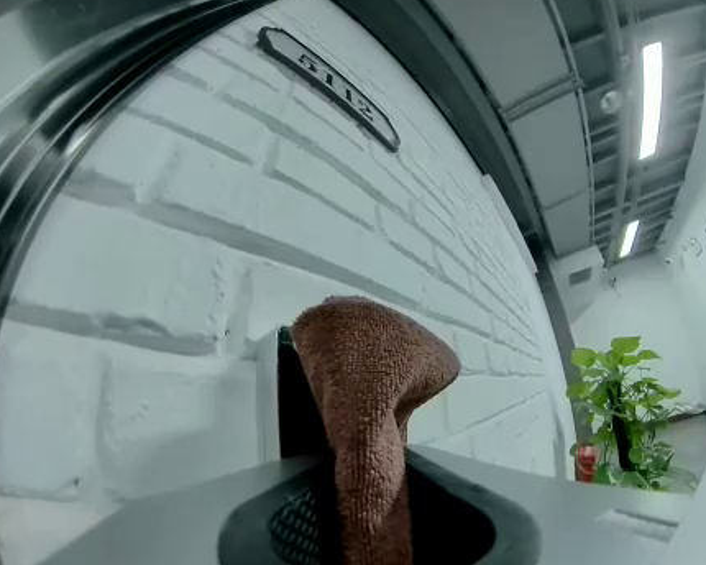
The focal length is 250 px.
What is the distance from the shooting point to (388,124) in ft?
1.343

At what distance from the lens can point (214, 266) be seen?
0.120 metres

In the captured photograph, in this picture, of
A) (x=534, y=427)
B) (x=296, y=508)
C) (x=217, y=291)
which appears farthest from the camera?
(x=534, y=427)

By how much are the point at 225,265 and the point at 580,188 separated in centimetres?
302.0

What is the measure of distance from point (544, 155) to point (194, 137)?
2434mm

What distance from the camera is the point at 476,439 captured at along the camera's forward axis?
0.779 feet

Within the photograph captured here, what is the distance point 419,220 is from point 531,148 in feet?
6.819

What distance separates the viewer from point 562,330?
93.81 inches

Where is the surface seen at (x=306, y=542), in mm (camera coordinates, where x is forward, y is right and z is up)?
(49, -16, -77)

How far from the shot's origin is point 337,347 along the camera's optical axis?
84mm

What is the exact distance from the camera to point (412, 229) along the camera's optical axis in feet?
1.041

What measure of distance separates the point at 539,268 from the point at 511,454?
3.451m

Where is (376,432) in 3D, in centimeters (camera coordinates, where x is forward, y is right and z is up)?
(6.7, 0.7, -4.6)

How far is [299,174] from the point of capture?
0.651 feet

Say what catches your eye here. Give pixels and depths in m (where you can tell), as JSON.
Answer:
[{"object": "small plaque", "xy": [330, 82]}, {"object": "cloth", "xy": [368, 450], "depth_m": 0.064}]

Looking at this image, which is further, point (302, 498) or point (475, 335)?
point (475, 335)

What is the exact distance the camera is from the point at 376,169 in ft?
1.018

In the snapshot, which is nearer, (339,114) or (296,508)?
(296,508)
